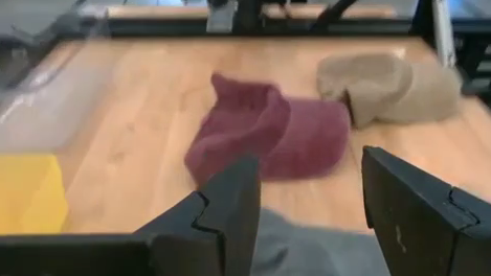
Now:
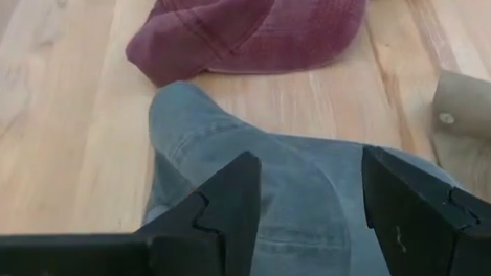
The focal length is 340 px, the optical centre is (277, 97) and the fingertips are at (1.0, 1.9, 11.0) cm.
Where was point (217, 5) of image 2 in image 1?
[246, 132]
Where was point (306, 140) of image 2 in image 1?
[309, 225]
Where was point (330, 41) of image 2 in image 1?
[324, 158]
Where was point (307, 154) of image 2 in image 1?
[310, 232]
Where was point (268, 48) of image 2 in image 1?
[281, 161]
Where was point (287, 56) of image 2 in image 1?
[294, 168]
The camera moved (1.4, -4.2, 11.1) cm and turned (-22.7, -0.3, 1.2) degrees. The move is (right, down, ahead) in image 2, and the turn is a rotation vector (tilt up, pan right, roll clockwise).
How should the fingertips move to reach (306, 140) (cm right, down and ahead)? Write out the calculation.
Same point in image 1: (309, 225)
Lens distortion: small
Without the rotation = (309, 225) rotated by (22.7, 0.3, -1.2) degrees = (310, 84)
Disparity in y = 84 - 140 = -56 px
Pixels from centre = 84 - 97 = -13 px
Depth = (focal length · move down - pixels from centre · move ahead) / disparity = (340 · (-4.2) - (-13) · 11.1) / (-56) = (-1428 - (-144.3)) / (-56) = -1283.7 / (-56) = 22.9 cm
Right of the camera = (x - centre x) · depth / focal length = (306 - 277) · 22.9 / 340 = 2.0 cm
Down from the camera = (y - centre y) · depth / focal length = (140 - 97) · 22.9 / 340 = 2.9 cm
Offset = (right, down, depth) - fingertips = (2.0, 2.9, 22.9) - (1.0, 1.9, 11.0) = (1.0, 1.0, 11.9) cm
Between the fingers? no
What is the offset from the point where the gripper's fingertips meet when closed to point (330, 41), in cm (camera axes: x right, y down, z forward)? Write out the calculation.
Same point in image 1: (324, 158)
Lens distortion: small
Without the rotation = (324, 158) rotated by (22.7, 0.3, -1.2) degrees = (326, 20)
Disparity in y = 20 - 41 = -21 px
Pixels from centre = 20 - 97 = -77 px
Depth = (focal length · move down - pixels from centre · move ahead) / disparity = (340 · (-4.2) - (-77) · 11.1) / (-21) = (-1428 - (-854.7)) / (-21) = -573.3 / (-21) = 27.3 cm
Right of the camera = (x - centre x) · depth / focal length = (330 - 277) · 27.3 / 340 = 4.3 cm
Down from the camera = (y - centre y) · depth / focal length = (41 - 97) · 27.3 / 340 = -4.5 cm
Offset = (right, down, depth) - fingertips = (4.3, -4.5, 27.3) - (1.0, 1.9, 11.0) = (3.3, -6.4, 16.3) cm
Between the fingers? no
